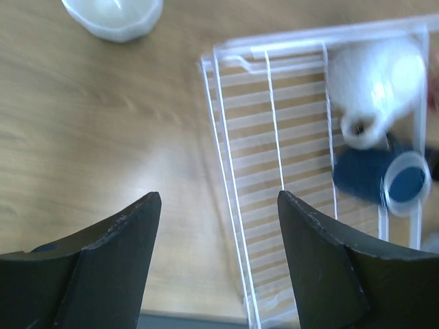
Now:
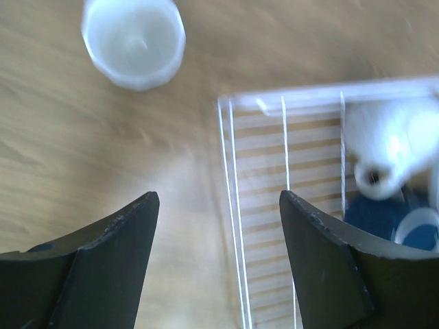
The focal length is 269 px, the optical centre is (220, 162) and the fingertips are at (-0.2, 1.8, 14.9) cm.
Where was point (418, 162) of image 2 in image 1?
[401, 107]
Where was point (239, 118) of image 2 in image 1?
[223, 75]
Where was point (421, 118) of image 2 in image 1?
[403, 60]
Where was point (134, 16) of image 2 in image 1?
out of view
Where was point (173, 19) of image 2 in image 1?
out of view
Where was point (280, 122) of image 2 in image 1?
[264, 78]
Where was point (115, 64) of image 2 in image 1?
[91, 16]
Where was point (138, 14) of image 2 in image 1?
out of view
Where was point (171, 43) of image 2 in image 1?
out of view
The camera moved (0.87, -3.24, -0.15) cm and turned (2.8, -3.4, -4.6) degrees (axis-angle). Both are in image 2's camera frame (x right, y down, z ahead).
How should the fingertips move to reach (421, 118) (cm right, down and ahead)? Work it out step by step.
In image 1: (403, 60)
Lens distortion: small
Corrected for the turn = (403, 60) rotated by (-2.8, 3.4, 4.6) degrees = (432, 87)
Parallax in y = 87 − 118 = -31 px
Pixels from centre = 87 − 162 = -75 px
Depth = (focal length × move down − pixels from centre × move ahead) ÷ parallax = (269 × (-3.24) − (-75) × (-0.15)) ÷ (-31) = (-871.56 − 11.25) ÷ (-31) = -882.81 ÷ (-31) = 28.5 cm
Right of the camera ≈ 21.6 cm
Down from the camera ≈ -4.6 cm
From the fingertips = (right, down, depth) − fingertips = (21.6, -4.6, 28.5) − (-0.2, 1.8, 14.9) = (21.8, -6.4, 13.6) cm
Would the fingertips close on that exact spot? no
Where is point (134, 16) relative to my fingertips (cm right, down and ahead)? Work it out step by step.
In image 1: out of view, so can't triangulate
Estimated depth ≈ 24.8 cm
Right of the camera = (x − centre x) × depth ÷ focal length = (134 − 220) × 24.8 ÷ 269 = -7.9 cm
Down from the camera = (y − centre y) × depth ÷ focal length = (16 − 162) × 24.8 ÷ 269 = -13.5 cm
From the fingertips = (right, down, depth) − fingertips = (-7.9, -13.5, 24.8) − (-0.2, 1.8, 14.9) = (-7.7, -15.3, 9.9) cm
Would the fingertips close on that exact spot? no
